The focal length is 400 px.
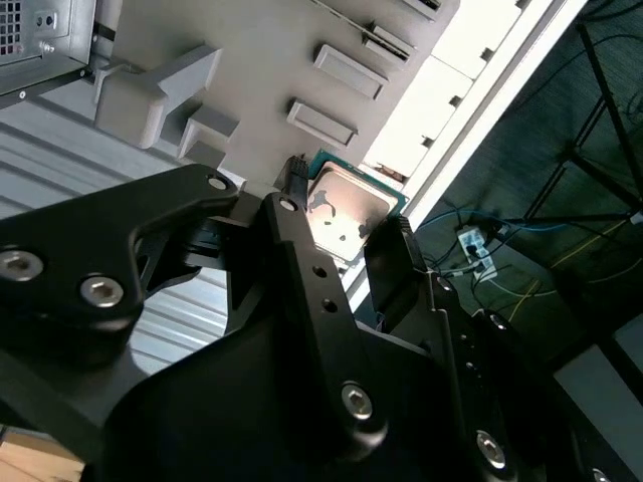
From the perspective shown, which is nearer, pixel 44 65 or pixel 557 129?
pixel 44 65

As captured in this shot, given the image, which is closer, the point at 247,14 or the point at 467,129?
the point at 247,14

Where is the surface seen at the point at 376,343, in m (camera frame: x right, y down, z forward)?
(0.012, 0.023, 0.088)

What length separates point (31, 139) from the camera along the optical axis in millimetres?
356

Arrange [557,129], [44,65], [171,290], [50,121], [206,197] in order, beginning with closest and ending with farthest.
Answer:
[206,197]
[44,65]
[50,121]
[171,290]
[557,129]

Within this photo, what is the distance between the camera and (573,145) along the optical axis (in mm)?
1182

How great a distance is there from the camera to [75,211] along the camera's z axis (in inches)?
2.96

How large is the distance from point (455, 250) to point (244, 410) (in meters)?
1.45

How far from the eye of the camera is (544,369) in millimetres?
106

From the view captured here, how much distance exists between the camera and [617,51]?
3.476 feet

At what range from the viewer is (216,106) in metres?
0.33

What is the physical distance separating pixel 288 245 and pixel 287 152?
0.876ft

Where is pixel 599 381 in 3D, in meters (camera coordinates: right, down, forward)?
(1.077, 0.551, 1.519)

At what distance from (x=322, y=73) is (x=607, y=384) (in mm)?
1737

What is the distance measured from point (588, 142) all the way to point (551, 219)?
273mm

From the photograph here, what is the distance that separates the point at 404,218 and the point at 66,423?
123 millimetres

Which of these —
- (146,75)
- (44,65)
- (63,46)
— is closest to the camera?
(146,75)

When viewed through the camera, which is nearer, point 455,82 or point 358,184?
point 358,184

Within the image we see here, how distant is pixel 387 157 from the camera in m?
0.36

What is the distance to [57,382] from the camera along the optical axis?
0.186ft

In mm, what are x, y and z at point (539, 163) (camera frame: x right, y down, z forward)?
(682, -236, 1232)

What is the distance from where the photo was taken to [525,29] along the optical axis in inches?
11.73

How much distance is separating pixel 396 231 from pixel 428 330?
51mm
